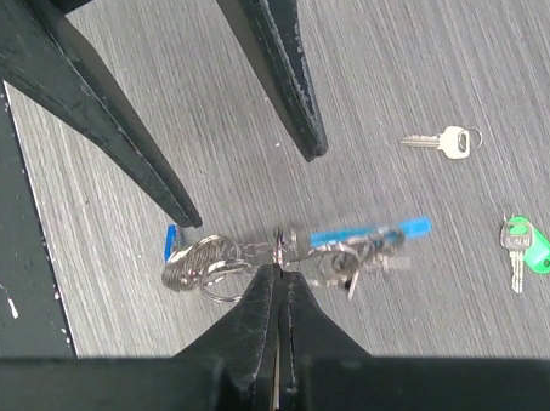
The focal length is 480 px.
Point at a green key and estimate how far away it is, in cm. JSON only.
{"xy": [542, 257], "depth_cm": 35.1}
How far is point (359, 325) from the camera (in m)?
0.34
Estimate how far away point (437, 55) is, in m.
0.36
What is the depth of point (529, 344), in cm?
34.9
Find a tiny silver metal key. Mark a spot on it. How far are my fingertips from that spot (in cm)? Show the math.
Where the fingertips would meet: pixel (279, 278), depth ≈ 14.9 cm
Tiny silver metal key: pixel (452, 142), depth ≈ 35.3 cm
Ahead = object depth - fingertip depth = 35.3 - 14.9 = 20.4 cm
Right of the fingertips ≈ 12.5 cm
Down from the fingertips ≈ -7.7 cm
Straight-line distance = √(ahead² + right² + down²) = √(20.4² + 12.5² + (-7.7)²) = 25.1 cm
